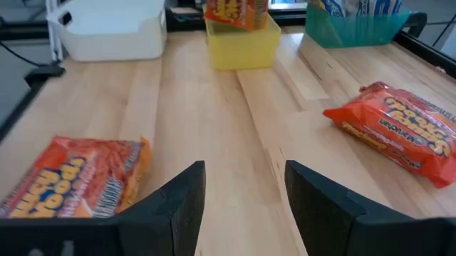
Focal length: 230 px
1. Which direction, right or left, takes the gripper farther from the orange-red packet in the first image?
left
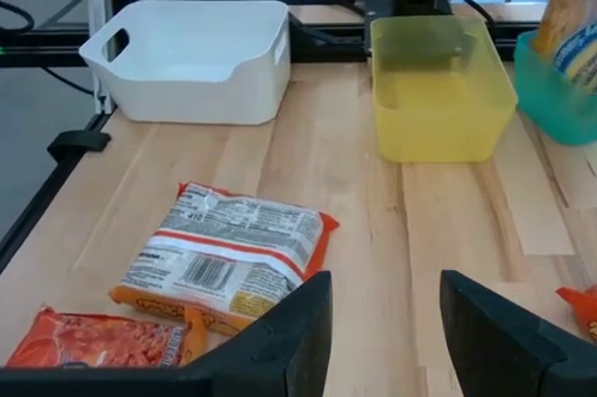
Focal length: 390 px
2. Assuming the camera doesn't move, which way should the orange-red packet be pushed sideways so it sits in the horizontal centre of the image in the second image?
right
